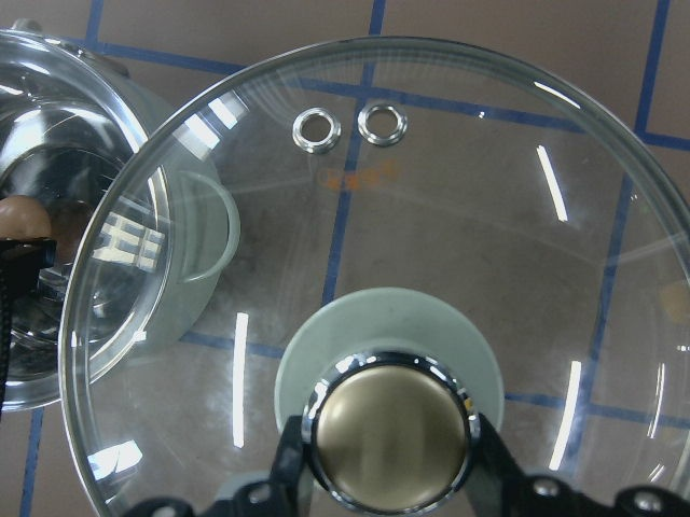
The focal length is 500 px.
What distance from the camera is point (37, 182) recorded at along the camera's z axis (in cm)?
40.0

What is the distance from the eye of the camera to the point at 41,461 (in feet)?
1.495

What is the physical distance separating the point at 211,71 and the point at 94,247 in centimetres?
29.0

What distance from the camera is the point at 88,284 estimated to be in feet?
0.610

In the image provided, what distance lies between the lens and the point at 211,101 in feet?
0.599

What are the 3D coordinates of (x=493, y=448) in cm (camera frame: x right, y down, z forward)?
(3.7, 5.1, 13.1)

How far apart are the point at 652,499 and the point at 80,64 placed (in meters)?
0.345

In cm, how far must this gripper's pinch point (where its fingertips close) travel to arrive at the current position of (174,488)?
10.2

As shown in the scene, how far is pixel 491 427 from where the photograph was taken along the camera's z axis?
0.141 meters

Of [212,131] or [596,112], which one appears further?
[212,131]

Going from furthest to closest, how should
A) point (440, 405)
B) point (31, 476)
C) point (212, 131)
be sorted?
1. point (31, 476)
2. point (212, 131)
3. point (440, 405)

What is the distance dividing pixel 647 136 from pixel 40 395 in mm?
505

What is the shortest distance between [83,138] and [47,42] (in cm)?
9.1

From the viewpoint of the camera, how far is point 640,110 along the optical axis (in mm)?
418

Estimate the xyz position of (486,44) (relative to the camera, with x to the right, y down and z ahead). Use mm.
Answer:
(114, -178, 420)

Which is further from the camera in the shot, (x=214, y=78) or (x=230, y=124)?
(x=214, y=78)

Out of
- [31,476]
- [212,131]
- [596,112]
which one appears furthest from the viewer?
[31,476]

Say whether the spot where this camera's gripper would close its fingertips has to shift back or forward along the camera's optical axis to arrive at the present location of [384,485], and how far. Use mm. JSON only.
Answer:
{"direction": "back", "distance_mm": 37}

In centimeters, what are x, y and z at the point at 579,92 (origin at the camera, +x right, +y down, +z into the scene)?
(7.8, -5.6, 17.0)

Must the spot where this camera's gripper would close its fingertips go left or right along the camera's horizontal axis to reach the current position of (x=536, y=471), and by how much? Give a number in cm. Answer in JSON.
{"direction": "right", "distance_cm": 8.2}

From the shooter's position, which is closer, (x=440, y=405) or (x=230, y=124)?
(x=440, y=405)

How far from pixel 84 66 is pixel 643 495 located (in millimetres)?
340

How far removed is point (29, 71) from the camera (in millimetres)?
322

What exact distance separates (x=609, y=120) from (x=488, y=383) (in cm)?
10.0

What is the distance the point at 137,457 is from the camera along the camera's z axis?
20.0 cm

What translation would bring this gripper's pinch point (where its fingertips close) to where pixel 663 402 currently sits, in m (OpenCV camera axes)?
(0.115, 0.000, 0.041)

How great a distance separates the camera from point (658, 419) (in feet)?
0.669
